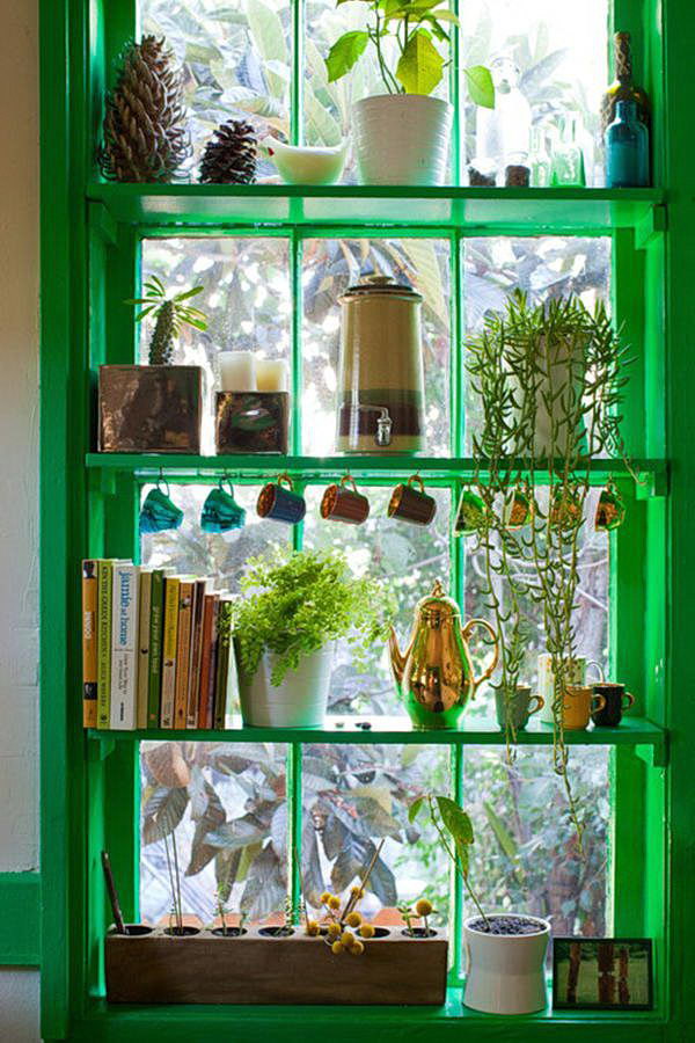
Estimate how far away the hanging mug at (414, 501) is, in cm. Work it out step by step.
Opposite edges: (416, 475), (416, 525)
True size ≈ 8.1 cm
Size in pixels = 525 - 475 = 50 px
Focal length ≈ 1280 px
Distance from the camera = focal length * true size / size in pixels = 1280 * 8.1 / 50 = 207.4 cm
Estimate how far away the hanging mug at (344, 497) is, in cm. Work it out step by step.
Opposite edges: (319, 506), (369, 506)
True size ≈ 8.2 cm
Size in pixels = 369 - 319 = 50 px
Distance from the camera = focal length * true size / size in pixels = 1280 * 8.2 / 50 = 209.9 cm
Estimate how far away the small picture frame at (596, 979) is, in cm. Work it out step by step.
Opposite edges: (552, 974), (653, 974)
True size ≈ 16.0 cm
Size in pixels = 653 - 552 = 101 px
Distance from the camera = focal length * true size / size in pixels = 1280 * 16.0 / 101 = 202.8 cm
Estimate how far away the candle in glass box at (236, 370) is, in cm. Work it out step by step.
Opposite edges: (236, 351), (236, 393)
True size ≈ 6.6 cm
Size in pixels = 393 - 351 = 42 px
Distance from the camera = focal length * true size / size in pixels = 1280 * 6.6 / 42 = 201.1 cm
